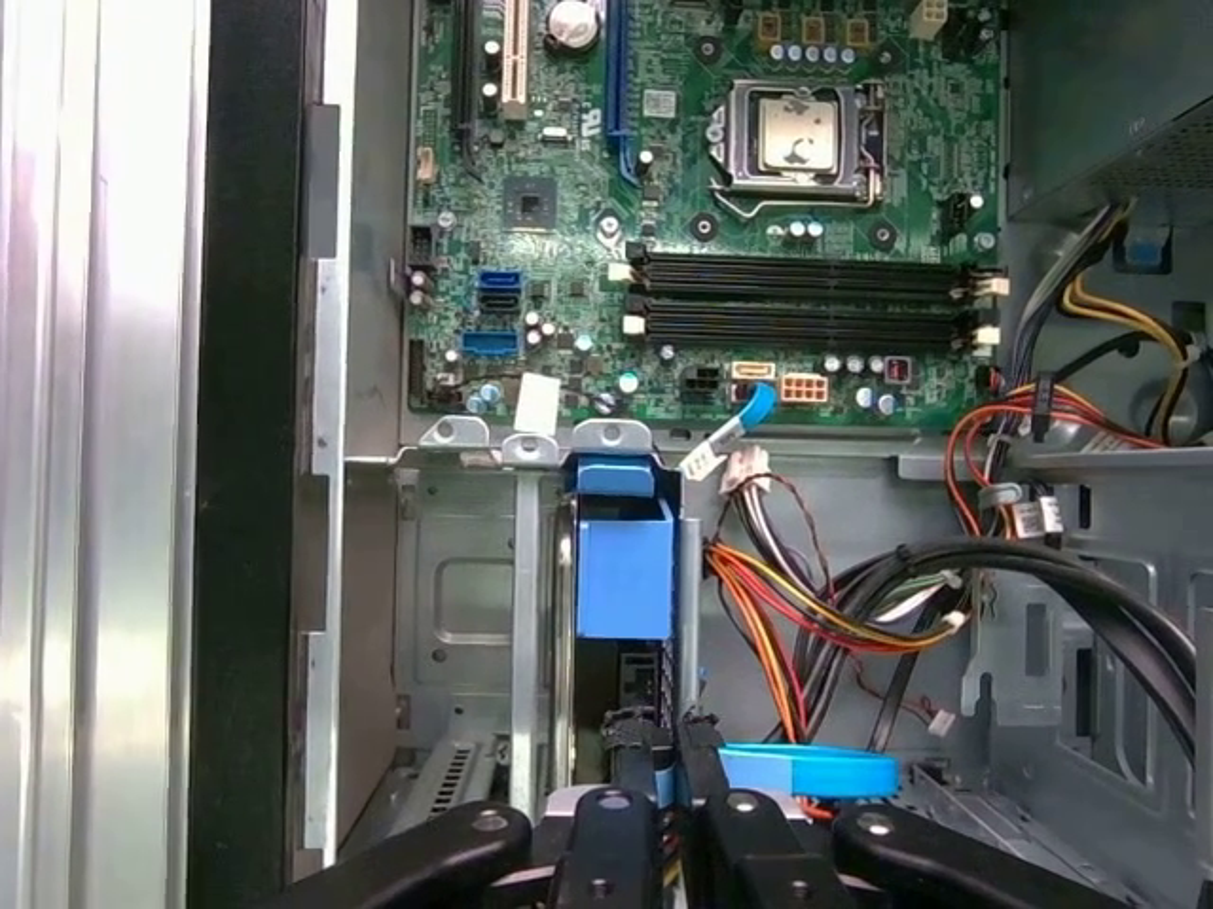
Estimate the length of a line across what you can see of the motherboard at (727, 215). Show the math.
Physical size ≈ 24.9 cm
Edge pixels: (410, 215), (997, 215)
Apparent size = 997 − 410 = 587 px
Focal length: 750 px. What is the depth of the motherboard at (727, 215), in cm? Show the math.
Distance = focal length × physical size ÷ apparent size = 750 × 24.9 ÷ 587 = 31.8 cm
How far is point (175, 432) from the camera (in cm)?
32.0
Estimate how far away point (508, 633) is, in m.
0.319
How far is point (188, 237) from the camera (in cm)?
32.0
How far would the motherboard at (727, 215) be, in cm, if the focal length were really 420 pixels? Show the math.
Distance = focal length × physical size ÷ apparent size = 420 × 24.9 ÷ 587 = 17.8 cm
